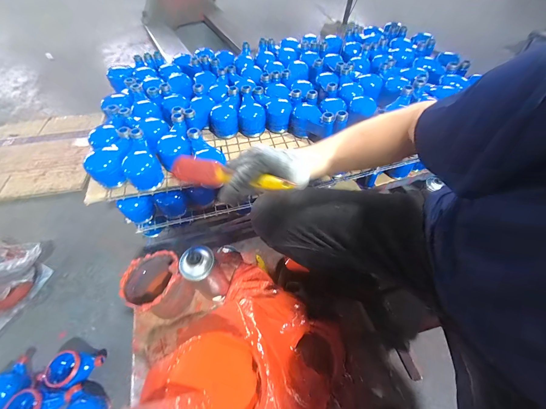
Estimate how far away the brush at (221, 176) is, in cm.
34.6
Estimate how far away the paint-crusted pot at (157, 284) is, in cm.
51.3
